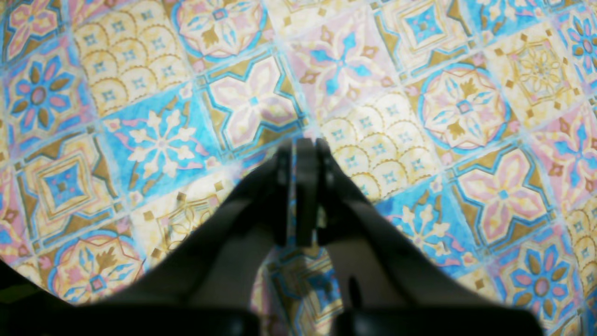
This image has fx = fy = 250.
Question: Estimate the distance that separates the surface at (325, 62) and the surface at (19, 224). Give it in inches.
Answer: 12.0

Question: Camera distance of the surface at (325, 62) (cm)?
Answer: 23.6

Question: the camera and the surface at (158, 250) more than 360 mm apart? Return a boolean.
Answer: false

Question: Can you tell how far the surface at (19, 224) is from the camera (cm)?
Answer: 21.5

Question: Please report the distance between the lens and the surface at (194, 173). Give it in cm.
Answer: 22.4

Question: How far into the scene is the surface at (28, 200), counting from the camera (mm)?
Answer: 217

